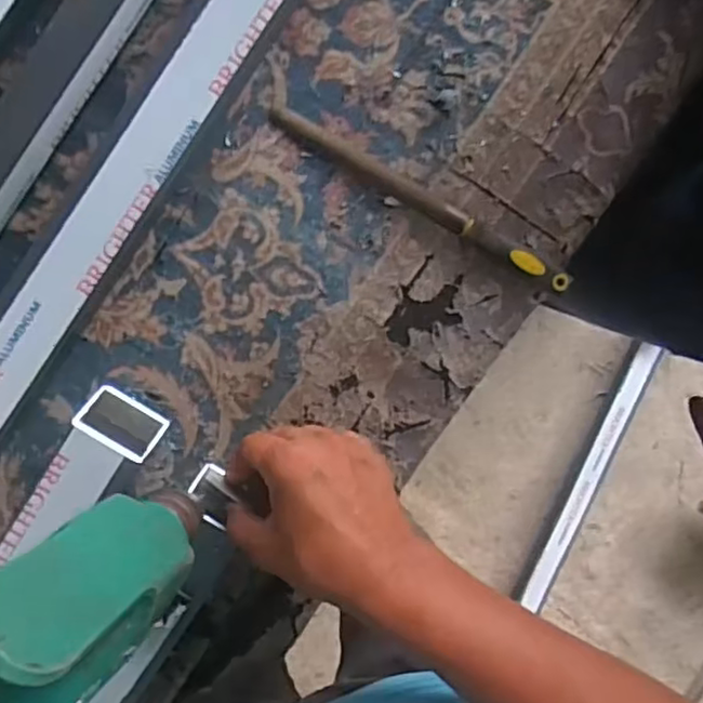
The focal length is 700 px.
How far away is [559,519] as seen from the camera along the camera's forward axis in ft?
4.218

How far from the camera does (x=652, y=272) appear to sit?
525 millimetres

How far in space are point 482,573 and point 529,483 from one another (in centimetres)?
19.1

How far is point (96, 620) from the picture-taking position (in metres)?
0.266

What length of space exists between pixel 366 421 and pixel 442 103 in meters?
0.226

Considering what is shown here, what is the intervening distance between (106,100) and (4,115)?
0.230 ft

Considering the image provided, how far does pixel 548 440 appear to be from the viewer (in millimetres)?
1316

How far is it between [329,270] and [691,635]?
4.082 ft

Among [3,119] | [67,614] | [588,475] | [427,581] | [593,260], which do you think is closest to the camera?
[67,614]

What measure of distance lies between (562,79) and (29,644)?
458mm

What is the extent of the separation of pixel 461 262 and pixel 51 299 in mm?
273

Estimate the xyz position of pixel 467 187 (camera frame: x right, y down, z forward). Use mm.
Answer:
(81, -114, 489)

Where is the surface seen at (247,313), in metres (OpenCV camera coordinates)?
(-0.072, -0.027, 0.485)

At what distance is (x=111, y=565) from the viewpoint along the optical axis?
0.298 metres

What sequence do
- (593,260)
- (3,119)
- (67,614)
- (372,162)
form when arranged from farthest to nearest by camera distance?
1. (593,260)
2. (372,162)
3. (3,119)
4. (67,614)

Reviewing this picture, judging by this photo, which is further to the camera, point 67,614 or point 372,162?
point 372,162

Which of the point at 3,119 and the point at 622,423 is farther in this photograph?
the point at 622,423

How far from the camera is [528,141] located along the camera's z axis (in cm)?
48.8

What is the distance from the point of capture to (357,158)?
0.480m

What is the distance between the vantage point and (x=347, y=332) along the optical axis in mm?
490

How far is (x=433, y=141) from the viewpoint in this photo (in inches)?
19.18

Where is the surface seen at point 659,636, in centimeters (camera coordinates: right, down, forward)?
(59.5, 55.1, 135.8)

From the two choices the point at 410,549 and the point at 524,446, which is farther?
the point at 524,446
